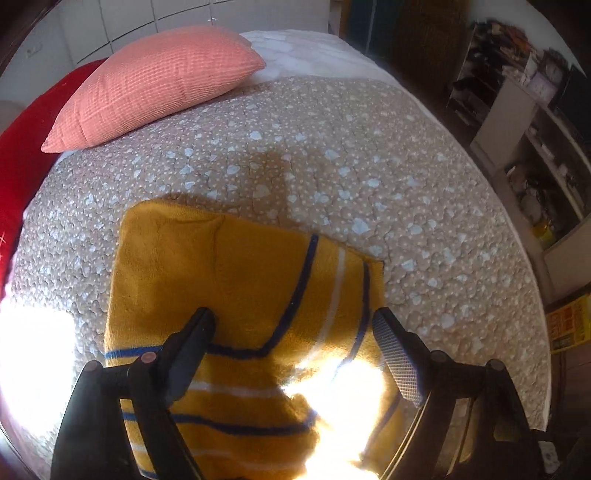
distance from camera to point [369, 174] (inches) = 9
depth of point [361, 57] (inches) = 19
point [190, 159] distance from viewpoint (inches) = 10
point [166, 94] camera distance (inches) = 9
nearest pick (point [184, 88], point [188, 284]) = point [188, 284]
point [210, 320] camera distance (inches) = 5
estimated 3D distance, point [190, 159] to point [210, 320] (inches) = 9
